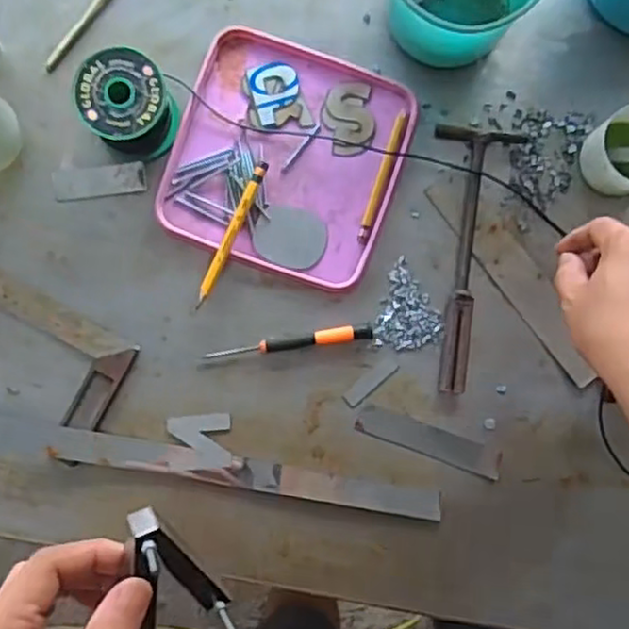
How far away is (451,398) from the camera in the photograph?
1.971ft

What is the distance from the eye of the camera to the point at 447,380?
1.935ft

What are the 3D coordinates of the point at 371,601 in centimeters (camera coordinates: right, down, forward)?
(4.9, 24.6, 59.2)

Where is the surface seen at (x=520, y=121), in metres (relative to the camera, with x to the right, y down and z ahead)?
(0.177, -0.167, 0.601)

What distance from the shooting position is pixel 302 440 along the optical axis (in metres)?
0.587

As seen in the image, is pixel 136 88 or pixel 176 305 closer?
pixel 136 88

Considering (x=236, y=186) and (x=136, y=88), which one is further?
(x=236, y=186)

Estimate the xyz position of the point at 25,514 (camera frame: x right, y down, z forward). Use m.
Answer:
(-0.241, 0.167, 0.578)

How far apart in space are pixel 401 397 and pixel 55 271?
1.024 feet

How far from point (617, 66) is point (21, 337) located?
0.568m

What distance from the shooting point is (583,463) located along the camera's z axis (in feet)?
1.932

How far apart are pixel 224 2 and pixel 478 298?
1.097ft

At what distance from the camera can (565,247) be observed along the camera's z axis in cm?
53.5

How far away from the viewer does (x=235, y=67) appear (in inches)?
23.49

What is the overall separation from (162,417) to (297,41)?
0.342m

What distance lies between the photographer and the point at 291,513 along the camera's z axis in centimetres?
59.0

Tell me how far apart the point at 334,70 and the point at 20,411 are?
0.393 m

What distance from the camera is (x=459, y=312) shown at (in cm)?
58.7

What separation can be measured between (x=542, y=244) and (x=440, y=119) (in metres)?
0.139

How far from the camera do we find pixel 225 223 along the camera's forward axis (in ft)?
1.950
